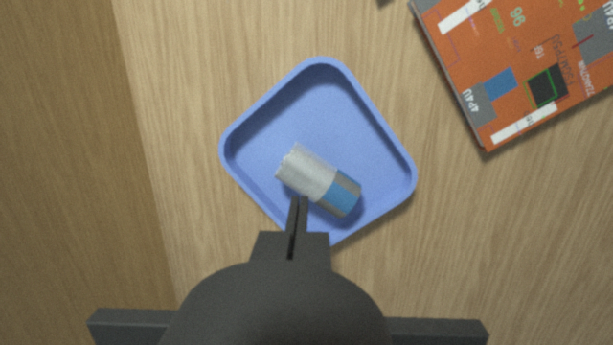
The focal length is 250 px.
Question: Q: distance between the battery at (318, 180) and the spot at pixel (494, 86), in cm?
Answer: 13.8

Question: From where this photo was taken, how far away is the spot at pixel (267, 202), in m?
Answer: 0.219

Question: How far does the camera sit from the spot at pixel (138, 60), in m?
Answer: 0.194

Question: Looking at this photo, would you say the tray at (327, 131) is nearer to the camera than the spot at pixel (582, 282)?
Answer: Yes.

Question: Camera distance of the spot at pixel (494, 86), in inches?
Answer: 6.9

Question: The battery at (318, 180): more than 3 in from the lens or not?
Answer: Yes.

